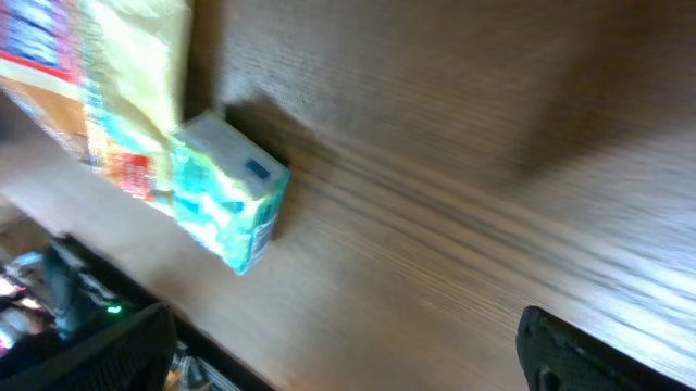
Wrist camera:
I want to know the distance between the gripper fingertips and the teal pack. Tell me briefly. 8.5 centimeters.
